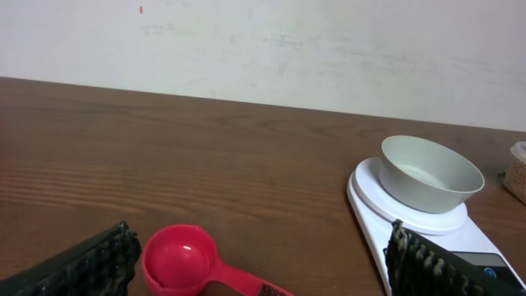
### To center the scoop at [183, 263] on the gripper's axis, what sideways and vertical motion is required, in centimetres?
Aligning the claw with the scoop at [183, 263] in the gripper's own frame takes 7.4 centimetres left and 13.0 centimetres down.

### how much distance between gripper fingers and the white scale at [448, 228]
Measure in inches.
Something like 12.4 inches.

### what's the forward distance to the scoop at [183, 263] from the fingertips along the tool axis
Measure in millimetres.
Roughly 101 millimetres ahead of the tips.

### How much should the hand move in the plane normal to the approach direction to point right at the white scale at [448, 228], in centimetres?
It's 21.7 centimetres right and 15.2 centimetres down in the gripper's frame.

